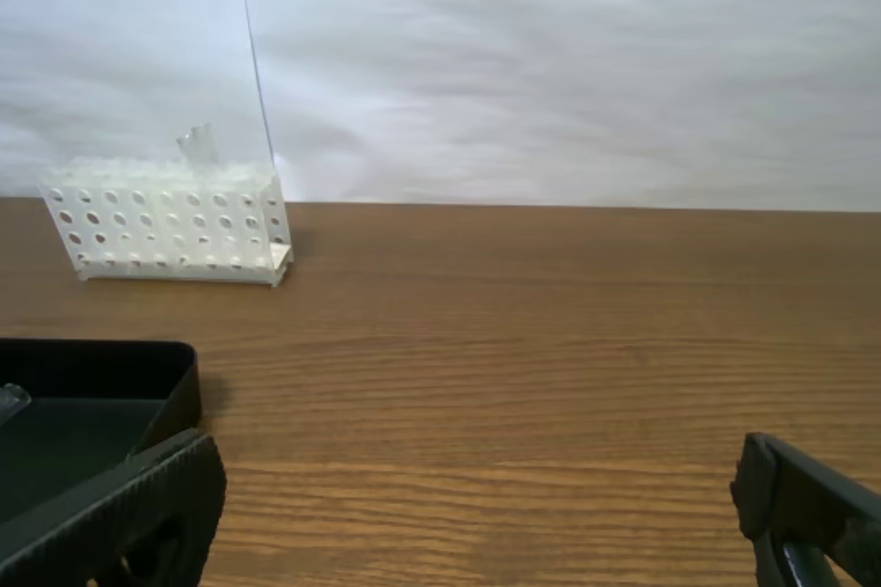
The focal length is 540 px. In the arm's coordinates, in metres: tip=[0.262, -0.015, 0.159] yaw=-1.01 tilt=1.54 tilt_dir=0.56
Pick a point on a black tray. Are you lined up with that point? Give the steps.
Black tray: at (111, 388)
Where the gripper would land if lowered vertically: below the picture
Offset right in the picture ≈ -0.234 m
Offset up in the picture ≈ 0.187 m
Picture right, in the arm's axes = (cos(yaw), sin(yaw)) = (cos(-1.01), sin(-1.01)) = (0.532, -0.847)
Picture up, in the arm's axes = (-sin(yaw), cos(yaw)) = (0.847, 0.532)
Move = offset right × picture right + offset up × picture up = -0.234 × (0.532, -0.847) + 0.187 × (0.847, 0.532) = (0.034, 0.298) m
New position = tip + move = (0.262, -0.015) + (0.034, 0.298) = (0.296, 0.283) m
Distance to move = √(0.034² + 0.298²) = 0.300 m
Lined up (within 0.02 m)? 0.300 ≥ 0.02, so no
